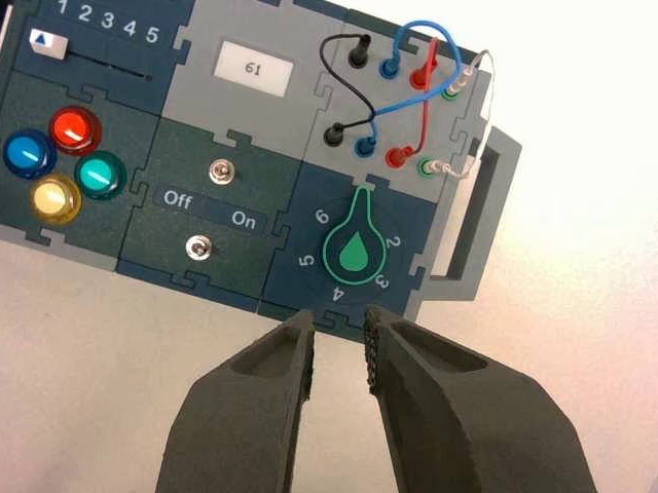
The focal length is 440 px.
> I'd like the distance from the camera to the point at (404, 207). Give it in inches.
About 12.0 inches from the camera.
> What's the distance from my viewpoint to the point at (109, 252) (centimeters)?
28.7 centimeters or so.
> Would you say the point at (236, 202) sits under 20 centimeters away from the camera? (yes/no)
No
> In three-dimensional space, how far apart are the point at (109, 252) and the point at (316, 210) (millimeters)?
141 millimeters or so.
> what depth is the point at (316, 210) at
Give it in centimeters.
Maybe 29.9 centimeters.
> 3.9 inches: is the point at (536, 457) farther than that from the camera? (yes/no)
No
